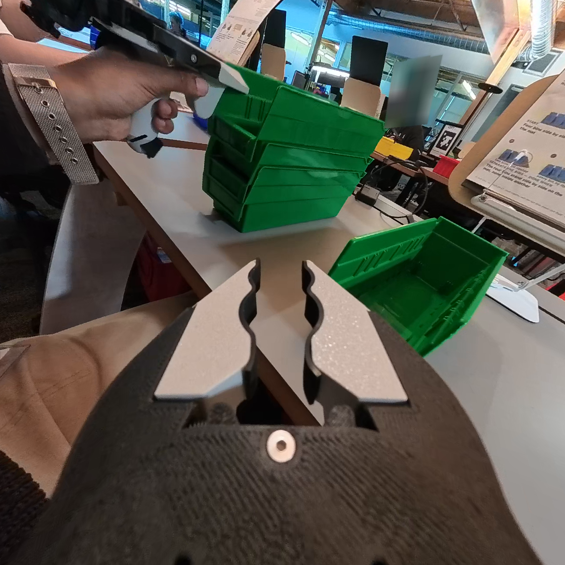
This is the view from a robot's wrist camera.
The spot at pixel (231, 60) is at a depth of 93 centimeters.
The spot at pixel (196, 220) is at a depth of 34 centimeters.
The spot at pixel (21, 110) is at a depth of 19 centimeters.
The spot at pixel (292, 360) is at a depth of 22 centimeters.
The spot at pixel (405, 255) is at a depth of 36 centimeters.
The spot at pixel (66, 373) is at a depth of 23 centimeters.
